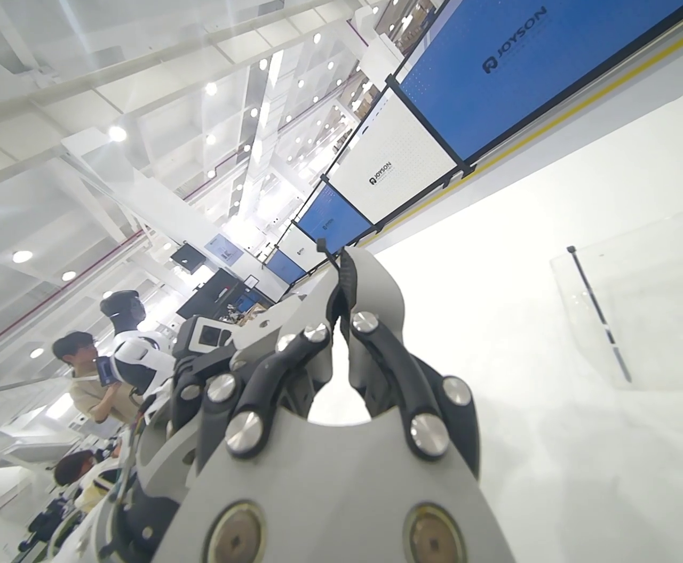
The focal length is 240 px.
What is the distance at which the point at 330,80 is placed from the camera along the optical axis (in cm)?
577.7

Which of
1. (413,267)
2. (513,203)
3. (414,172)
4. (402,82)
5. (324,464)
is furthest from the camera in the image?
(414,172)

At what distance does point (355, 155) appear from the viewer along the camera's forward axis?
248.4 cm

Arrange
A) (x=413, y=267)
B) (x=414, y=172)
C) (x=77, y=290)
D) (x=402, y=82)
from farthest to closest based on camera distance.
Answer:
(x=77, y=290) > (x=414, y=172) > (x=402, y=82) > (x=413, y=267)

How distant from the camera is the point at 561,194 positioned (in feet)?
0.999

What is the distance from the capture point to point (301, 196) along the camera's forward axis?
238.68 inches

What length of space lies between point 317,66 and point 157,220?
494.0 cm

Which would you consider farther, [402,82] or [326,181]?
[326,181]

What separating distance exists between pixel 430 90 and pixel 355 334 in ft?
7.653

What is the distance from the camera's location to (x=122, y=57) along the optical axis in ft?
10.036

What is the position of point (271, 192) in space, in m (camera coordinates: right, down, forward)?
(-2.139, -1.881, 6.057)

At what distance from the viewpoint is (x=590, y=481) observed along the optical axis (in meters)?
0.136

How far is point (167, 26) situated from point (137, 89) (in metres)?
0.958

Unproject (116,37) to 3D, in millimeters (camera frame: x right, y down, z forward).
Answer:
(-2931, -2819, 2884)

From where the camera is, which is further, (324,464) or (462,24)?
(462,24)

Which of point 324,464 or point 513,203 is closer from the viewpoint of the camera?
point 324,464

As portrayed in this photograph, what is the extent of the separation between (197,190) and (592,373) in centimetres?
633.1

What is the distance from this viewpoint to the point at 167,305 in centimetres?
486.8

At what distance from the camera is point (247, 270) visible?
156.58 inches

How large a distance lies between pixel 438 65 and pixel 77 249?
600.9 cm

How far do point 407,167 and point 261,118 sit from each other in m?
4.353

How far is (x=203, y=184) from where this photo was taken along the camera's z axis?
5.171 m

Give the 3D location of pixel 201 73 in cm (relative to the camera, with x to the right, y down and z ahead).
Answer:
(-224.4, -282.5, 349.0)
